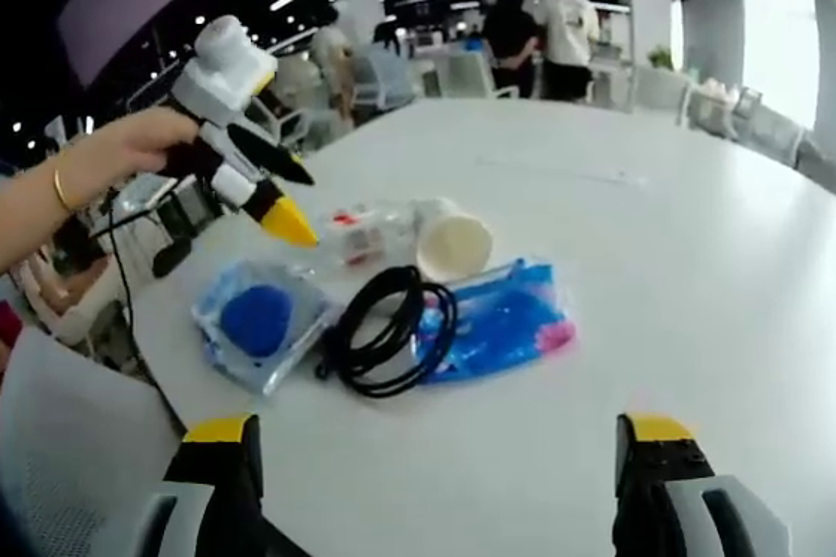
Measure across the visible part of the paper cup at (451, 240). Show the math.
Physical size ≈ 6.8 cm
Opposite edges: (417, 240), (491, 240)
Size in the image = 491 - 417 = 74 px
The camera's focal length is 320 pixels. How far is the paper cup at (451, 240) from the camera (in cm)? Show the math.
Distance from the camera = focal length × physical size / size in the image = 320 × 6.8 / 74 = 29.4 cm
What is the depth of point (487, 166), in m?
0.504
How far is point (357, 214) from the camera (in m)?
0.323
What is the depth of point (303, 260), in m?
0.367
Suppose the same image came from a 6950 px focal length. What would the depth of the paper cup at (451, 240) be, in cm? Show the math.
Distance from the camera = focal length × physical size / size in the image = 6950 × 6.8 / 74 = 638.6 cm
